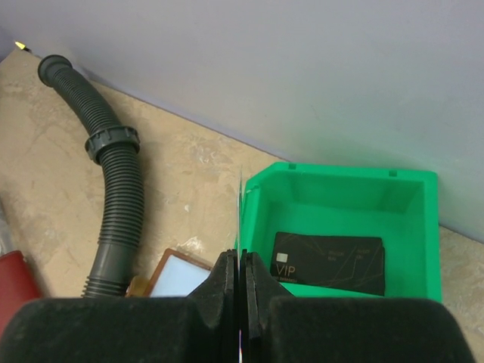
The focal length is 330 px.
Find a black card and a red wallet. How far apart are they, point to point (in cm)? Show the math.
Black card: pixel (330, 261), depth ≈ 33.9 cm
Red wallet: pixel (0, 289), depth ≈ 37.9 cm
Offset across the image ≈ 37.7 cm
Depth offset = 37.9 − 33.9 = 4.0 cm
Total distance = √(offset across the image² + depth offset²) = √(37.7² + 4.0²) = 37.9 cm
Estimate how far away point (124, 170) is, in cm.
39.9
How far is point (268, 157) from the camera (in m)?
0.414
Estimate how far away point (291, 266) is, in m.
0.345
